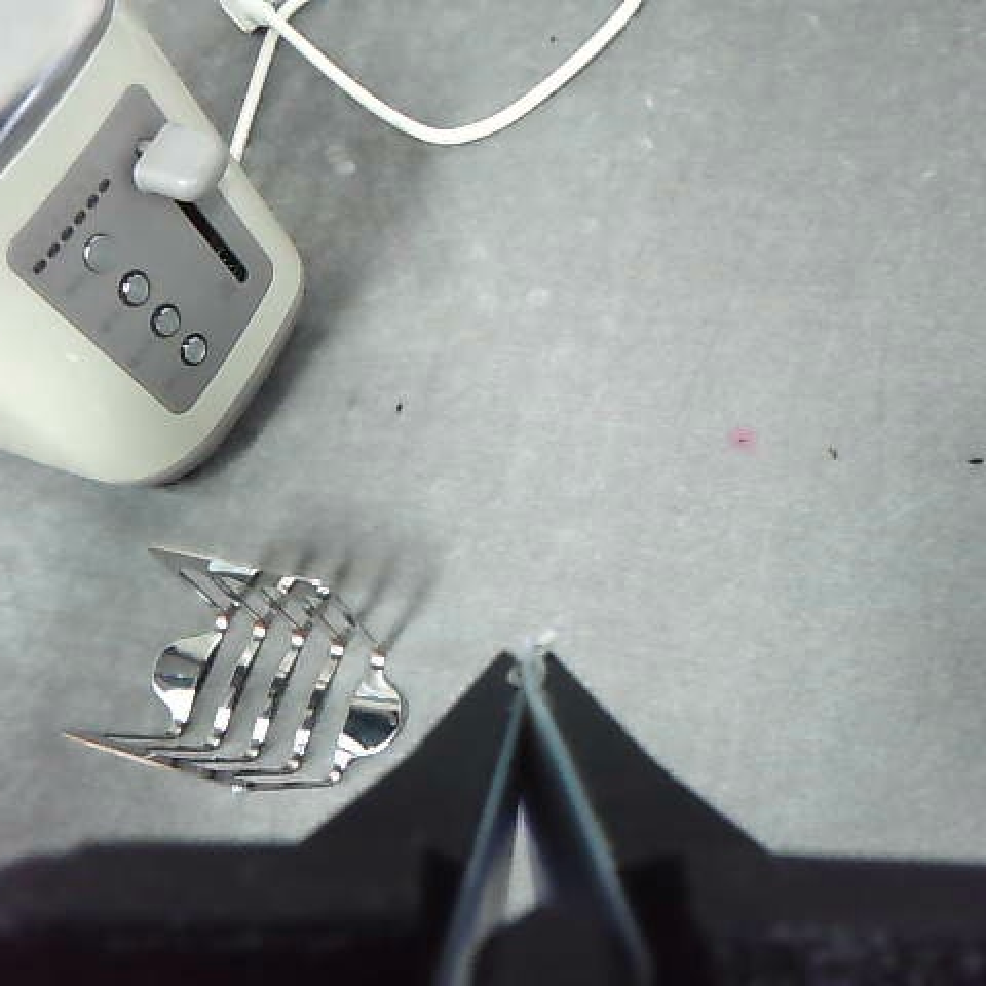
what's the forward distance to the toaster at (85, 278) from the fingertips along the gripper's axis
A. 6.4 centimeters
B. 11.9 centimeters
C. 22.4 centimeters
C
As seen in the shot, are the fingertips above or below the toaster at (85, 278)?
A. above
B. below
B
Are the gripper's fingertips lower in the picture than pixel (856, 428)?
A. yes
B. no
A
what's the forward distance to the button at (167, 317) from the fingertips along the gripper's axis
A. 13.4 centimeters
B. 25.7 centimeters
B
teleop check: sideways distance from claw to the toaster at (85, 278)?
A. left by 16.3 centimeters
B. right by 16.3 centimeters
A
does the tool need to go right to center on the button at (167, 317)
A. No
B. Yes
A
